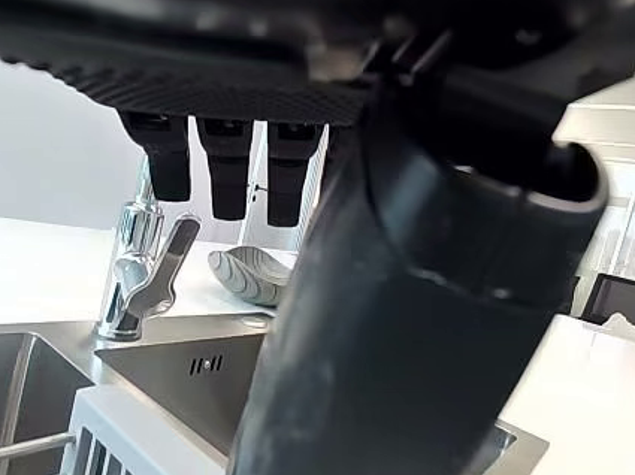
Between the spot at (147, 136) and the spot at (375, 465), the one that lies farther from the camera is the spot at (147, 136).
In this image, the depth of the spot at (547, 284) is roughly 55 millimeters.
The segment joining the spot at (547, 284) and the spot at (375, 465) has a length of 36 millimeters.
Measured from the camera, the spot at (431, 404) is 62 millimeters away.
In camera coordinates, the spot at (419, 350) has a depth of 59 millimeters.
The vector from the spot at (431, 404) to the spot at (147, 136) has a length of 107 millimeters.
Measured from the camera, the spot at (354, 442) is 67 millimeters away.
